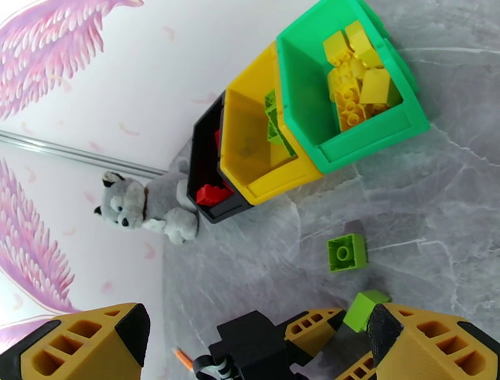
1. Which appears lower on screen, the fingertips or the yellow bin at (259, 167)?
the fingertips
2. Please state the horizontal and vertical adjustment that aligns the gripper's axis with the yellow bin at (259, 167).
0.1 cm to the right, 5.3 cm down
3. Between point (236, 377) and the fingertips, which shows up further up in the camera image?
the fingertips
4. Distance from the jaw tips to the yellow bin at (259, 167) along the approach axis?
about 28.1 cm
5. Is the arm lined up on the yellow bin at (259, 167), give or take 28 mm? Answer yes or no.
no
